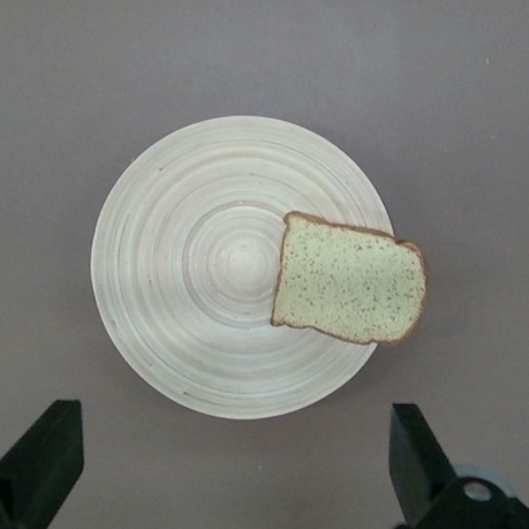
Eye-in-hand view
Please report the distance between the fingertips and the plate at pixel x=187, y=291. 38 centimetres from the fingertips.
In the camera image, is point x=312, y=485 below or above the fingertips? In the camera image, point x=312, y=485 is below the fingertips.
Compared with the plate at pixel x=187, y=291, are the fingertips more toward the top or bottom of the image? The fingertips are closer to the bottom edge than the plate at pixel x=187, y=291.
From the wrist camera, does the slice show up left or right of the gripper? I'm going with right.
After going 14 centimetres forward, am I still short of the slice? yes
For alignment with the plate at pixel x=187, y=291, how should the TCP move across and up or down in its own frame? You'd move 8 centimetres to the left and 5 centimetres down.
